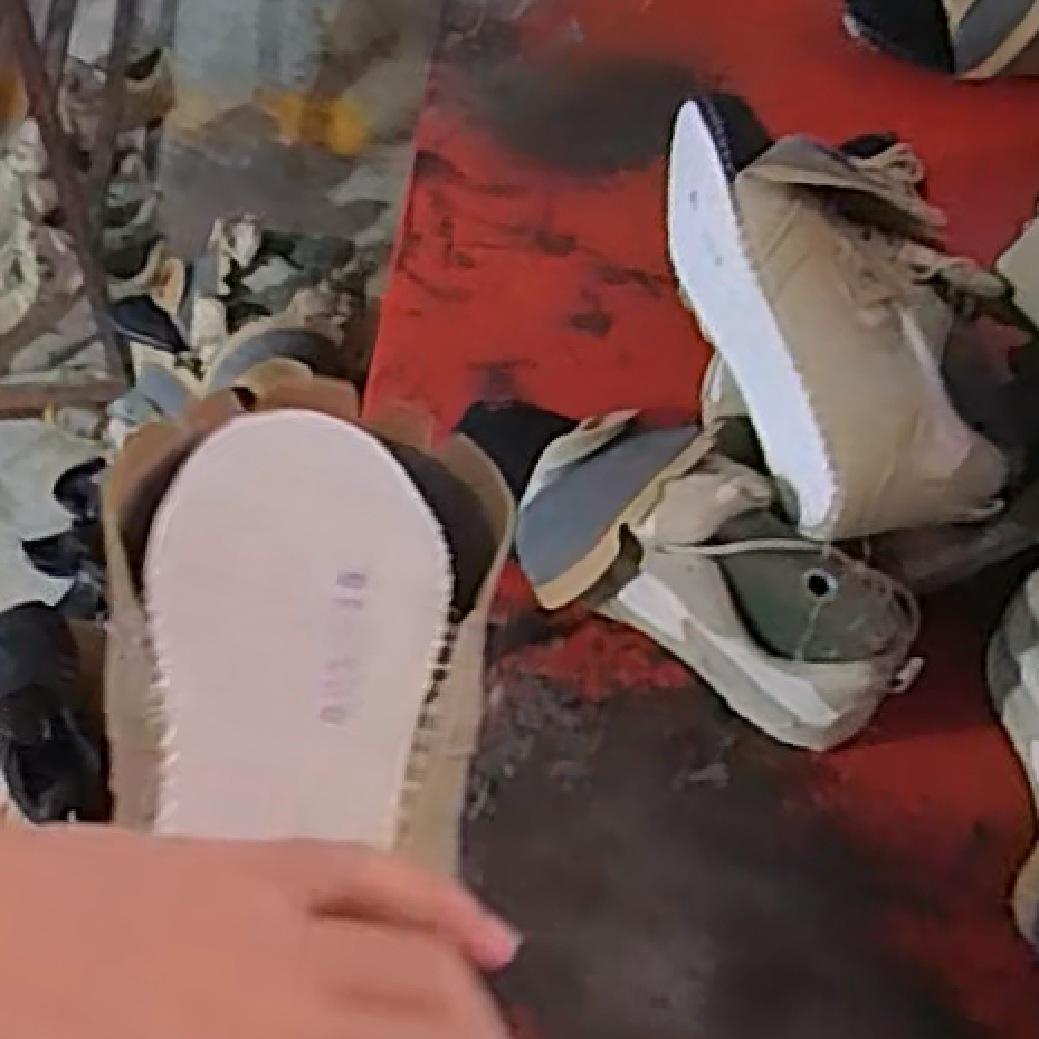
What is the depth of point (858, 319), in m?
0.641
